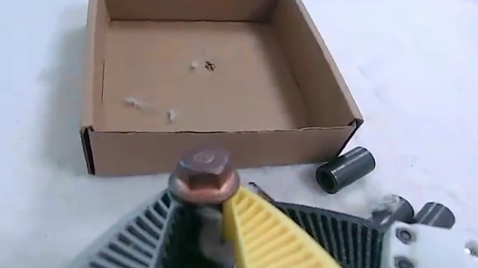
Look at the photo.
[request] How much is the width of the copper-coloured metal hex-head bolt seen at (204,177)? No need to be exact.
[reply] 2 centimeters
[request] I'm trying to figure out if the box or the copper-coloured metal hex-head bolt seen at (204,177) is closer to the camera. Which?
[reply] the copper-coloured metal hex-head bolt
